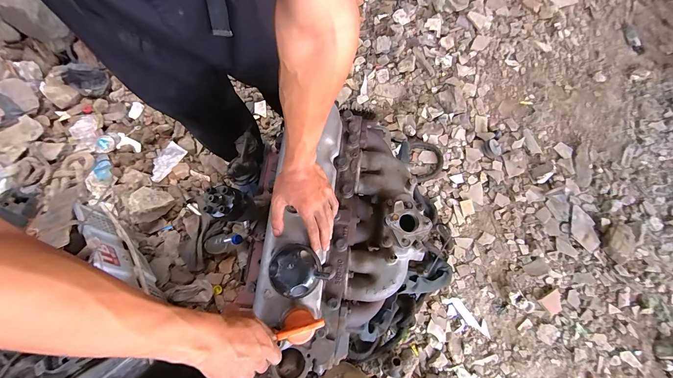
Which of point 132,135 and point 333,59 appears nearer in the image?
point 333,59

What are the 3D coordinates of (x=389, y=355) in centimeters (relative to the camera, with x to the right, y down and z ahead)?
(17.8, 56.3, 99.0)

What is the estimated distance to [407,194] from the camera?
614 mm

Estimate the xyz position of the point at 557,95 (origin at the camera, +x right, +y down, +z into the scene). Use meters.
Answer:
(1.060, -0.447, 1.402)

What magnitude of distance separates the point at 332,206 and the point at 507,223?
0.969 metres

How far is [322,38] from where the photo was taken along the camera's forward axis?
0.267 meters

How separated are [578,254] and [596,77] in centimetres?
89.1

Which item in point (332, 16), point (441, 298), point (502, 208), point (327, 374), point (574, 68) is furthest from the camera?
point (574, 68)

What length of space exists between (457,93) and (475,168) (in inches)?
14.62

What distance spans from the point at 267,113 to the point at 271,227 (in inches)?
37.16

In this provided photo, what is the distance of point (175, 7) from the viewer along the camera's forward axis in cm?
45.3

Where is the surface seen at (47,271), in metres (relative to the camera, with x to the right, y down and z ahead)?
(-0.209, 0.060, 0.211)

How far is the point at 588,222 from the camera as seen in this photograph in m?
1.147

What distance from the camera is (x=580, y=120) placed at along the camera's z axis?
4.446 ft

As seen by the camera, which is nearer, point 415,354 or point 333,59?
point 333,59

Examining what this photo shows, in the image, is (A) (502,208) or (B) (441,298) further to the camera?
(A) (502,208)

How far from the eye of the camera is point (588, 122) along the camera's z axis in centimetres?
134.8

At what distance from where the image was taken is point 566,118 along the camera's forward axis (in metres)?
1.348

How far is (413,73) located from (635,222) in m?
1.090

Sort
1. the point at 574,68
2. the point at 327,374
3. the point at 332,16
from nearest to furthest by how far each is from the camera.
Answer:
the point at 332,16, the point at 327,374, the point at 574,68

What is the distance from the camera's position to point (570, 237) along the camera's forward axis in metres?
1.136

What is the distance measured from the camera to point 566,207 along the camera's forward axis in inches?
46.36

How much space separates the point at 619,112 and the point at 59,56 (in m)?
2.633
